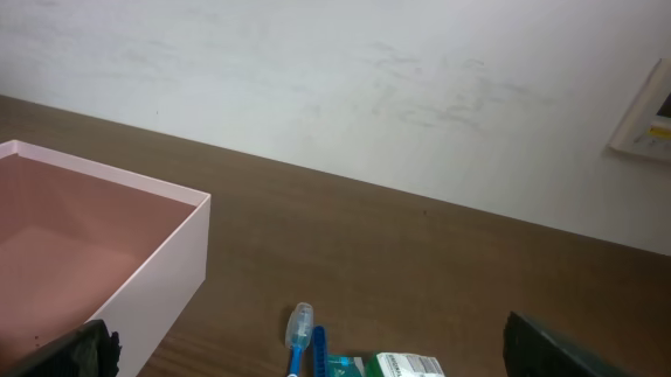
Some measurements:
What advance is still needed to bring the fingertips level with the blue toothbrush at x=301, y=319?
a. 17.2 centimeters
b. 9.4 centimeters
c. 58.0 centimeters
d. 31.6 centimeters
a
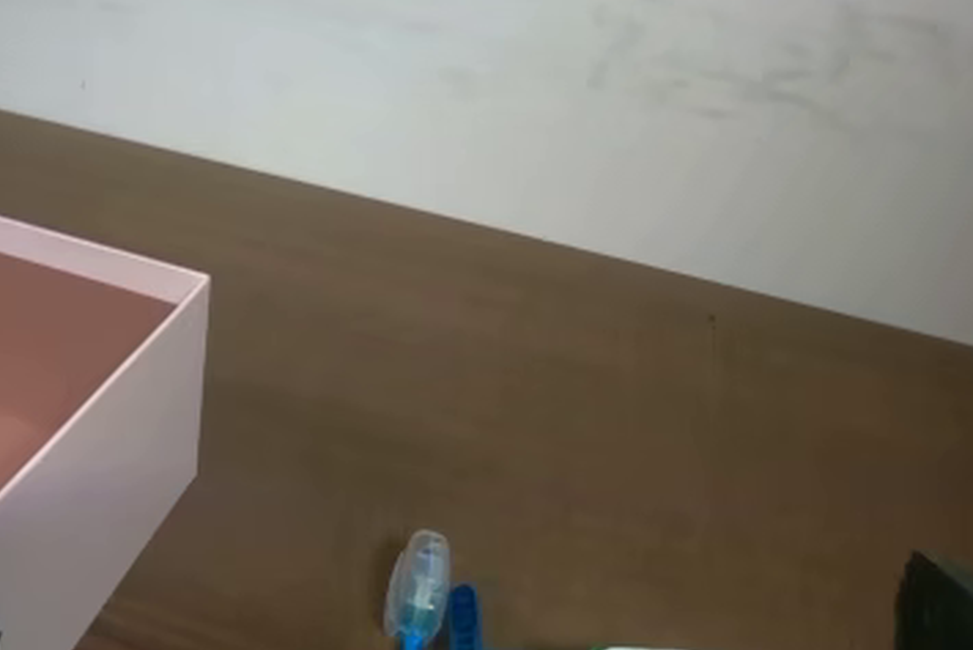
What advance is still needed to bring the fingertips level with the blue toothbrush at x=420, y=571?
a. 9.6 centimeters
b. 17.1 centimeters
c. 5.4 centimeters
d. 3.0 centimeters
b
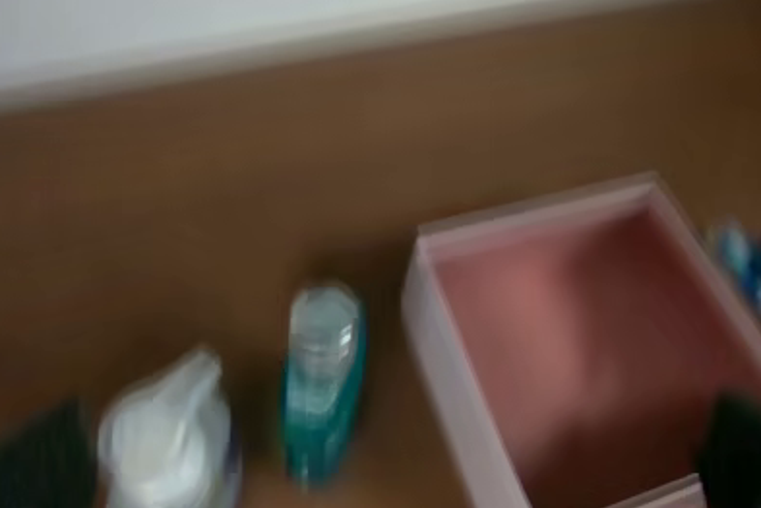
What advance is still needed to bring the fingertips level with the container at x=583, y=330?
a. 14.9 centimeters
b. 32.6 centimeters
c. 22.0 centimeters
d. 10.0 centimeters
b
